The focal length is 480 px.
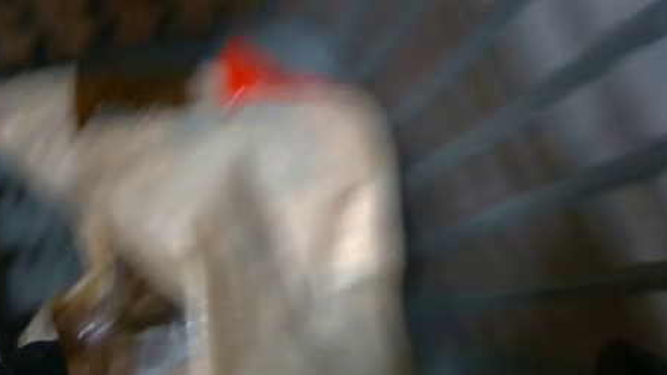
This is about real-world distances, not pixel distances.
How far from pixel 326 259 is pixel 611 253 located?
135mm

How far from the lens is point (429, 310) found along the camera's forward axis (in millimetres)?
298

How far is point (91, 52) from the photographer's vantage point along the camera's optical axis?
28.2cm

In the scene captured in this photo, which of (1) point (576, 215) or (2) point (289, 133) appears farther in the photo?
(2) point (289, 133)

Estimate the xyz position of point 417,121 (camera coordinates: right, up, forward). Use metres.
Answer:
(0.045, 0.035, 0.260)

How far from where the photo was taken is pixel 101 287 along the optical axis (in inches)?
9.94

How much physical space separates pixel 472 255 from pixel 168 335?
0.542 ft

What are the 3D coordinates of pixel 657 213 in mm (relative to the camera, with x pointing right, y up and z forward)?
(104, -8, 154)

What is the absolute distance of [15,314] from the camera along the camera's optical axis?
255 mm

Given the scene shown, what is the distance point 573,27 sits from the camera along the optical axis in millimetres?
164

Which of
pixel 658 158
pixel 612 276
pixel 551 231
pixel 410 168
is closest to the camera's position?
pixel 658 158

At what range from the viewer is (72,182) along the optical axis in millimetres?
243

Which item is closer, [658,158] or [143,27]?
[658,158]

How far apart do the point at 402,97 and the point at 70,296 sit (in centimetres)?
20.6

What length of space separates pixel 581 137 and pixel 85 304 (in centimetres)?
24.4

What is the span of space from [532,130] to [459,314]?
125 mm

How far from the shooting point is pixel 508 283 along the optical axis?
229 mm

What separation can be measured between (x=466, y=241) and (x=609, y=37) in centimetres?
12.3

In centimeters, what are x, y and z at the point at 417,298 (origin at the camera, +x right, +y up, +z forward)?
(5.4, -7.1, 30.6)

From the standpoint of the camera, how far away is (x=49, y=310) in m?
0.247

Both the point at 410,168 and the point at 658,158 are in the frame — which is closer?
the point at 658,158

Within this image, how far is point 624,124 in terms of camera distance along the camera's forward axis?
159 millimetres

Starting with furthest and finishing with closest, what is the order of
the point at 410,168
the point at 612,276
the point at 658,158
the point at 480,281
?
the point at 410,168 → the point at 480,281 → the point at 612,276 → the point at 658,158
